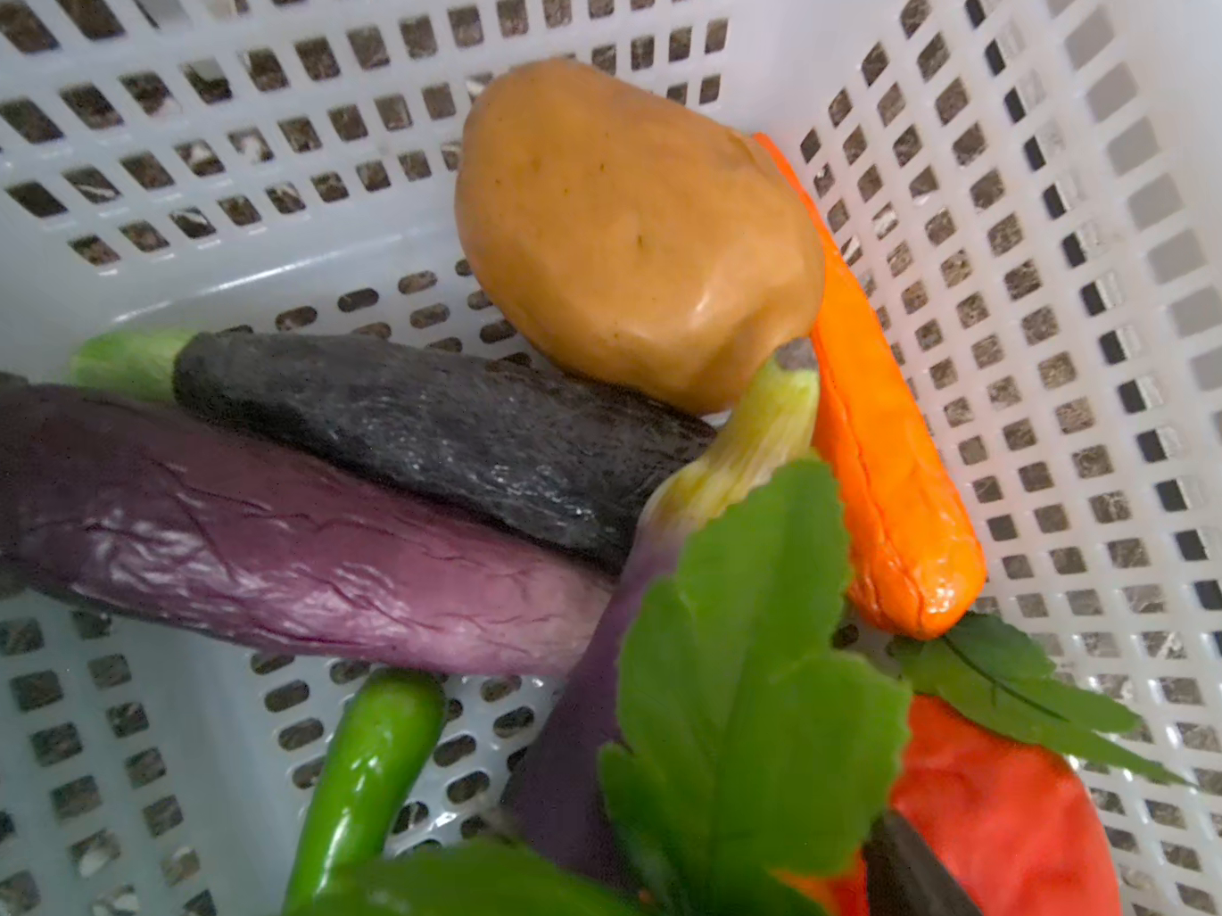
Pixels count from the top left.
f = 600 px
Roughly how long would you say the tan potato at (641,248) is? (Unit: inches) It measures roughly 3.3 in.
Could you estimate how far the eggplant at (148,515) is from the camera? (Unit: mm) It's 105 mm away.
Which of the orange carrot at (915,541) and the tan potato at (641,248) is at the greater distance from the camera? The orange carrot.
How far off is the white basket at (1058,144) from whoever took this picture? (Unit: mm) It's roughly 122 mm from the lens.
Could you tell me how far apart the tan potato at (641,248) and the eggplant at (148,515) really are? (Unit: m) Around 0.101 m, point to point.
